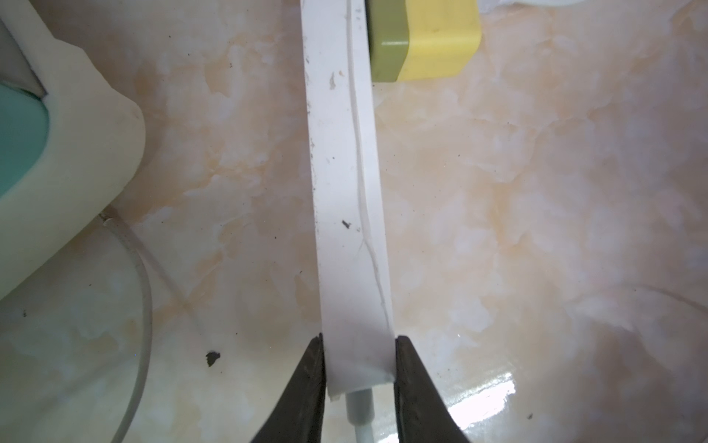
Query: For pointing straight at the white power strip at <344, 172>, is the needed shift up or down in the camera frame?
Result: For pointing at the white power strip at <344, 172>, the required shift in the wrist image is up.
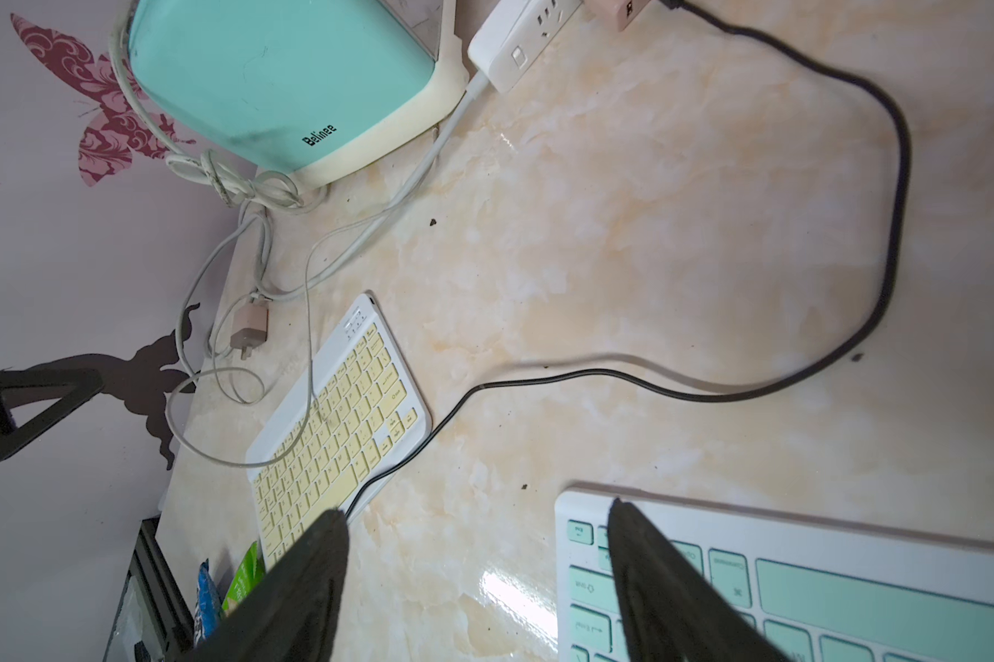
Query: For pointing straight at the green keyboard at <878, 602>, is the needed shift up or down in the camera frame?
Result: For pointing at the green keyboard at <878, 602>, the required shift in the wrist image is down.
